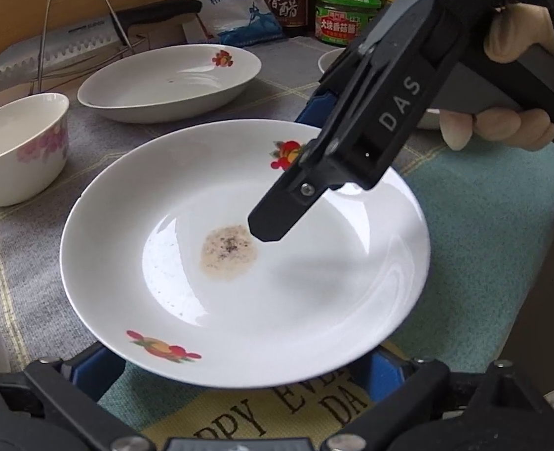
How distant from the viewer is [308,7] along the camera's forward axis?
517 millimetres

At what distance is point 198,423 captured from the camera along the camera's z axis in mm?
133

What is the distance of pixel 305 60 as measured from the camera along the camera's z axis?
44.1 cm

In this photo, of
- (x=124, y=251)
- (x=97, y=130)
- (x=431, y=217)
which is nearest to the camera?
(x=124, y=251)

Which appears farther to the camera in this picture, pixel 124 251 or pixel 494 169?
pixel 494 169

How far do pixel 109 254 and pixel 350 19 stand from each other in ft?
1.549

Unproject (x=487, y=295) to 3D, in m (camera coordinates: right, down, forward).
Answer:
(0.123, 0.038, 0.186)

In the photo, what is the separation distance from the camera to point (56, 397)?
6.7cm

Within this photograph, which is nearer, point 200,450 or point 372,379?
point 200,450

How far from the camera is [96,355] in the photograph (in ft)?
0.344

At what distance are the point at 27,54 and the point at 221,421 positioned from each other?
1.358ft

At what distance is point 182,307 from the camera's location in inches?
6.11

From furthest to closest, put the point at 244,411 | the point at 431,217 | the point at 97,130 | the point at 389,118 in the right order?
the point at 97,130, the point at 431,217, the point at 244,411, the point at 389,118

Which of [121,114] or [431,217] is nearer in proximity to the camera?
[431,217]

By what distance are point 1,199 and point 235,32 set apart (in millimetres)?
375

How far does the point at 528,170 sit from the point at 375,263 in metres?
0.236

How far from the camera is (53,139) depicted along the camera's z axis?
22.5cm

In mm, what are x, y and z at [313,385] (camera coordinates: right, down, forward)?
(16, 67, 144)

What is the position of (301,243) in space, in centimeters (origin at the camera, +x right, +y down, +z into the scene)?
(1.2, 0.9, 18.2)

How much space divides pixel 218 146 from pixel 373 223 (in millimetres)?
100

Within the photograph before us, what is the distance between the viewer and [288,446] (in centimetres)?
5.8

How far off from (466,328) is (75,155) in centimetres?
31.5

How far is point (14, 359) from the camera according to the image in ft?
0.475
